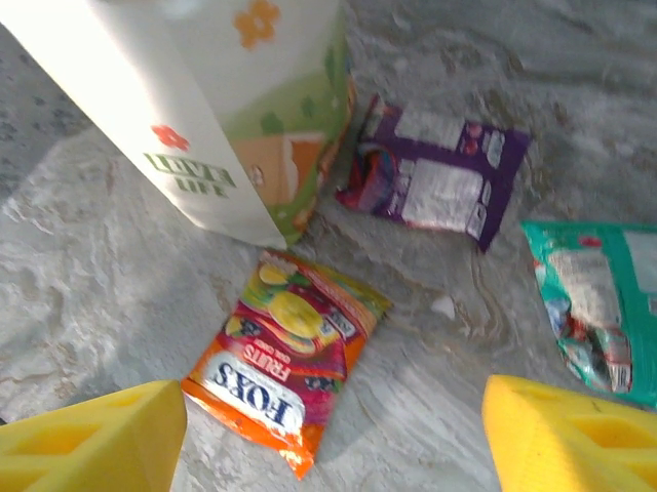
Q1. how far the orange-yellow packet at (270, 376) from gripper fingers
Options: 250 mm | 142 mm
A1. 250 mm

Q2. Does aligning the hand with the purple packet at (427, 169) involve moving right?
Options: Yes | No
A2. Yes

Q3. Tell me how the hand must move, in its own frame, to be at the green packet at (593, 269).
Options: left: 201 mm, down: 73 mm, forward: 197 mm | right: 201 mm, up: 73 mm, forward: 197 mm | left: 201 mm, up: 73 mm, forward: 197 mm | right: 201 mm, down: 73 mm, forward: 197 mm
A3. right: 201 mm, down: 73 mm, forward: 197 mm

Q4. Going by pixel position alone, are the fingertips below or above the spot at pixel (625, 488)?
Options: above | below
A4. above

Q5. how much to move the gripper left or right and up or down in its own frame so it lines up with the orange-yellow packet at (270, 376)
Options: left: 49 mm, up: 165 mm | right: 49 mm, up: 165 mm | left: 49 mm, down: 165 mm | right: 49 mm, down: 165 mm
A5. left: 49 mm, down: 165 mm

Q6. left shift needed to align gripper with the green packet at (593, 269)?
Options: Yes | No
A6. No

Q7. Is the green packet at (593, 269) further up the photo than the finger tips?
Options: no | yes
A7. yes

